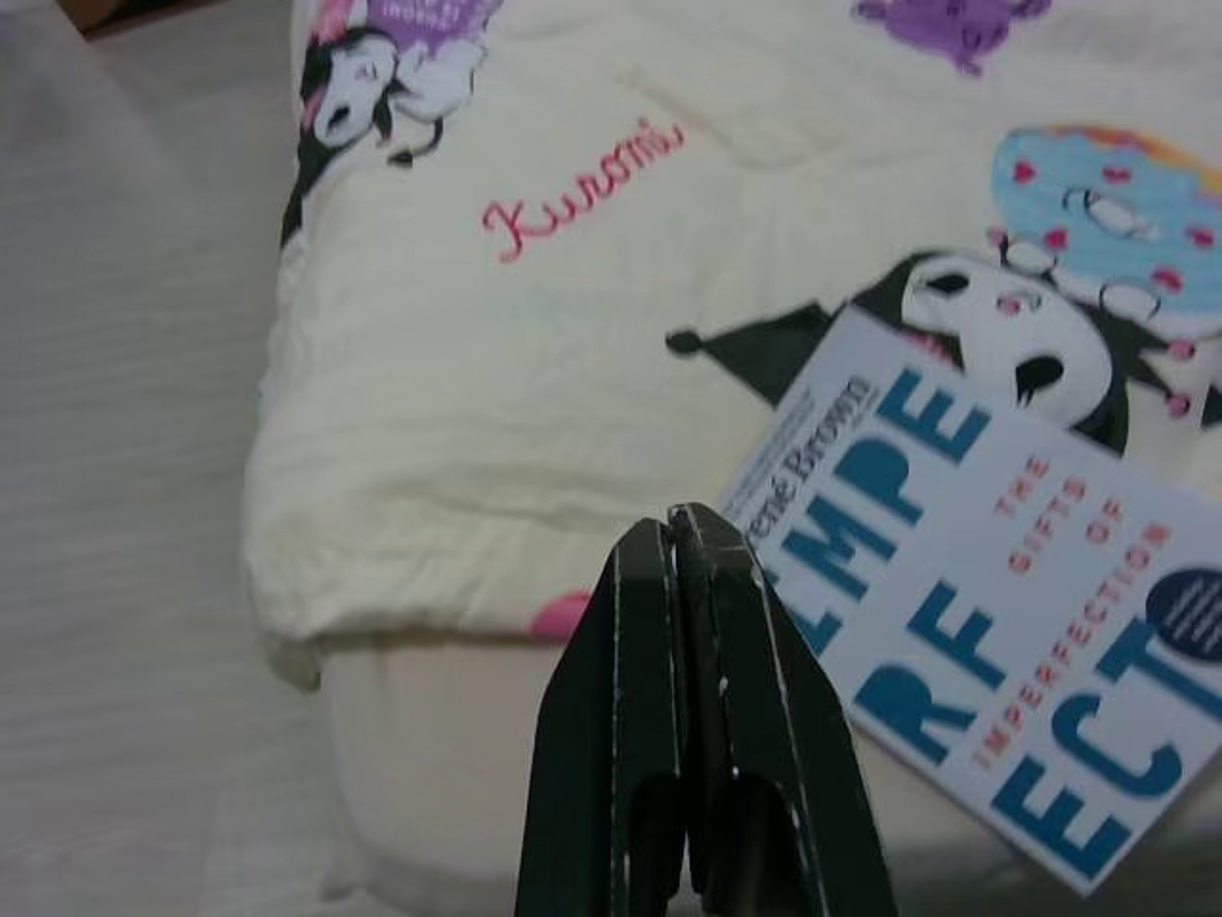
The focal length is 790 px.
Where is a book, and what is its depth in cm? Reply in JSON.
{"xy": [1003, 597], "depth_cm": 29.9}
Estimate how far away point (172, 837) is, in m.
0.76
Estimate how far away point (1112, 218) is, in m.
0.39
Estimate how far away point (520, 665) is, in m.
0.34
